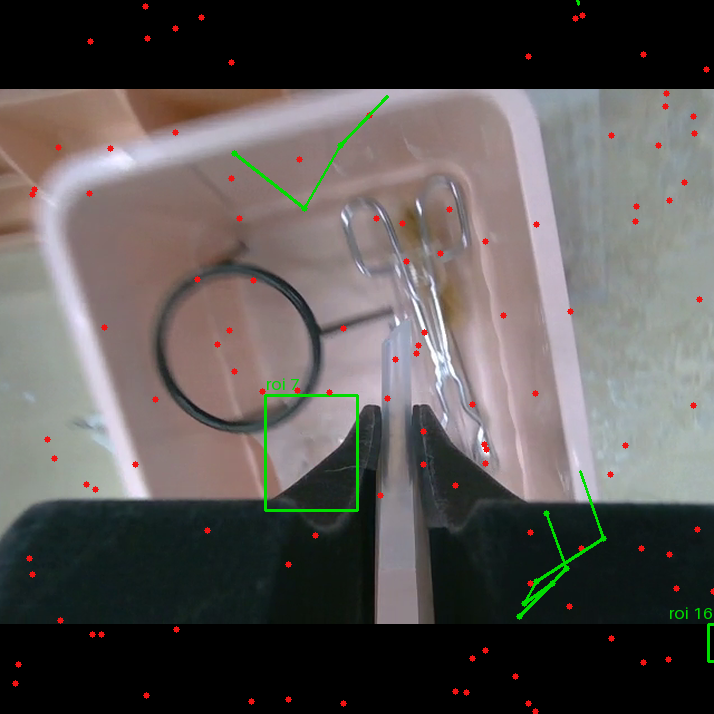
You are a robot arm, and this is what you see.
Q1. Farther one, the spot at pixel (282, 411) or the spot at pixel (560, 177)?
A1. the spot at pixel (560, 177)

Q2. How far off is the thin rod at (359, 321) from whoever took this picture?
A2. 35.2 centimetres

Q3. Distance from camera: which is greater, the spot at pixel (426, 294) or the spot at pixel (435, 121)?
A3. the spot at pixel (426, 294)

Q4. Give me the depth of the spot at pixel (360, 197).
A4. 32.2 centimetres

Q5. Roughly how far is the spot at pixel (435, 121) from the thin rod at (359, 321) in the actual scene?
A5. 16.4 centimetres

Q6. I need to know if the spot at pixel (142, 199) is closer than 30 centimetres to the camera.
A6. yes

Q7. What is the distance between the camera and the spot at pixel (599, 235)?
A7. 32.1 centimetres

